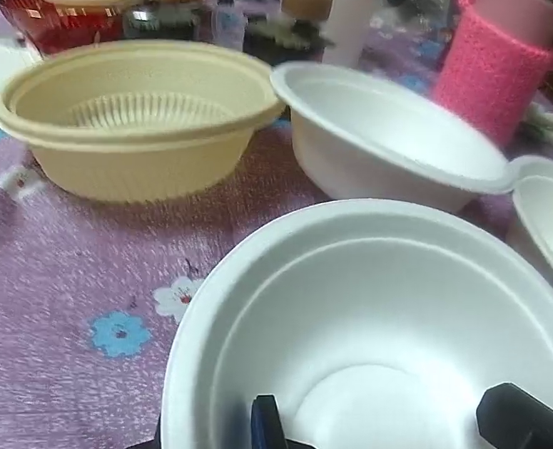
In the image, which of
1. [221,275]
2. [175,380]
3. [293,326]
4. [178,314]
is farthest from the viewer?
[178,314]

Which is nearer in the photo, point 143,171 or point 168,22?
point 143,171

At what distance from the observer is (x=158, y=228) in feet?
0.648

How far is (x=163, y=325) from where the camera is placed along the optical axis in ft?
0.525

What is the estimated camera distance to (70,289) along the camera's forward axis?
0.163 meters

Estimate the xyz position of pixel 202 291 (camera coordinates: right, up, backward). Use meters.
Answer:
(-0.018, -0.016, -0.105)

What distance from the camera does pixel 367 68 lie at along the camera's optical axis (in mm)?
415

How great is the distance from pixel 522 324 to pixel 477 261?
2.7 cm

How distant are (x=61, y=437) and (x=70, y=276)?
0.071 metres

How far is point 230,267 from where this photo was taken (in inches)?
4.38

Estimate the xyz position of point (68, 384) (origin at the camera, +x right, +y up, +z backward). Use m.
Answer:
(-0.072, -0.055, -0.133)

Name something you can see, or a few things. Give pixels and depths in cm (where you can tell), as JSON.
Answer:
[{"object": "tan bowl", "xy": [131, 126]}, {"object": "pink-sleeved bottle", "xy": [502, 55], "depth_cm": 28.0}]

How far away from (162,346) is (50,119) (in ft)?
0.487

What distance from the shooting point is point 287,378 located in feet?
0.423

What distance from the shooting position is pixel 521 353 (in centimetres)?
12.9

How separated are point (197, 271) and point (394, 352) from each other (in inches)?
3.43

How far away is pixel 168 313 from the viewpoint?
165 mm

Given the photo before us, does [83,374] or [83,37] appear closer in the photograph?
[83,374]
